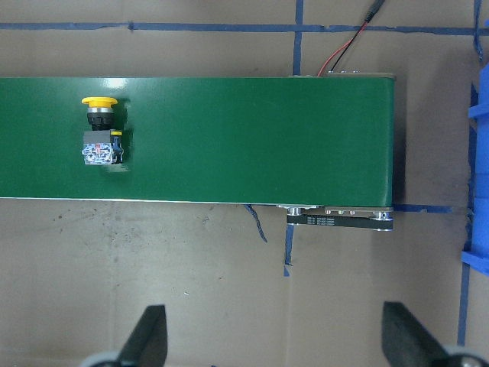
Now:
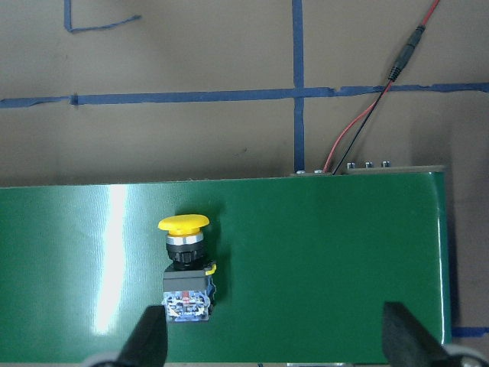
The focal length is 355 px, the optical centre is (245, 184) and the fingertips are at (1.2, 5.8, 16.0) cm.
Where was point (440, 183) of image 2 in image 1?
[391, 86]
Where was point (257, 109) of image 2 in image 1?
[266, 39]
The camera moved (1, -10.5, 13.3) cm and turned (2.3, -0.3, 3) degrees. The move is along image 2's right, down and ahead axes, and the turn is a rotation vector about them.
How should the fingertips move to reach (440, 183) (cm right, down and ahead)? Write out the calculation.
Match in image 1: (391, 86)
Lens distortion: small
Without the rotation = (391, 86) rotated by (-2.3, 0.3, -3) degrees = (387, 94)
Shift in y = 94 - 183 = -89 px
Pixels from centre = 94 - 184 = -90 px
Depth = (focal length * move down - pixels from centre * move ahead) / shift = (355 * (-10.5) - (-90) * 13.3) / (-89) = (-3727.5 - (-1197)) / (-89) = -2530.5 / (-89) = 28.4 cm
Right of the camera = (x - centre x) * depth / focal length = (440 - 245) * 28.4 / 355 = 15.6 cm
Down from the camera = (y - centre y) * depth / focal length = (183 - 184) * 28.4 / 355 = -0.1 cm
From the fingertips = (right, down, depth) - fingertips = (15.6, -0.1, 28.4) - (1.2, 5.8, 16.0) = (14.4, -5.9, 12.4) cm
Would closing now pinch that exact spot? no
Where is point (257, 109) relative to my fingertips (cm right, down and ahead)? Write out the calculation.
Match in image 1: (266, 39)
Lens distortion: small
Without the rotation = (266, 39) rotated by (-2.3, 0.3, -3) degrees = (260, 54)
Shift in y = 54 - 109 = -55 px
Pixels from centre = 54 - 184 = -130 px
Depth = (focal length * move down - pixels from centre * move ahead) / shift = (355 * (-10.5) - (-130) * 13.3) / (-55) = (-3727.5 - (-1729)) / (-55) = -1998.5 / (-55) = 36.3 cm
Right of the camera = (x - centre x) * depth / focal length = (257 - 245) * 36.3 / 355 = 1.2 cm
Down from the camera = (y - centre y) * depth / focal length = (109 - 184) * 36.3 / 355 = -7.7 cm
From the fingertips = (right, down, depth) - fingertips = (1.2, -7.7, 36.3) - (1.2, 5.8, 16.0) = (0.0, -13.5, 20.3) cm
Would closing now pinch that exact spot? no
